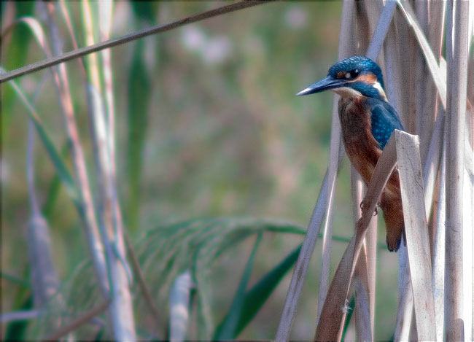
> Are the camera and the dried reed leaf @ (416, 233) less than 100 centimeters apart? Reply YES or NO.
YES
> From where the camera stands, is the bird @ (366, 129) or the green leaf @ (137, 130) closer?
bird
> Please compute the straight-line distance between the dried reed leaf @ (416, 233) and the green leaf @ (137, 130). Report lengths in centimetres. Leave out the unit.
41.4
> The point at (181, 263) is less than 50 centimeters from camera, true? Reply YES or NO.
NO
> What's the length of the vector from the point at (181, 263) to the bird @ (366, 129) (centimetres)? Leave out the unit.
22.9
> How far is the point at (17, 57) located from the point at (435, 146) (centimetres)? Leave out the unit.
51.3
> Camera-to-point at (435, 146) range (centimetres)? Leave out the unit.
64.9
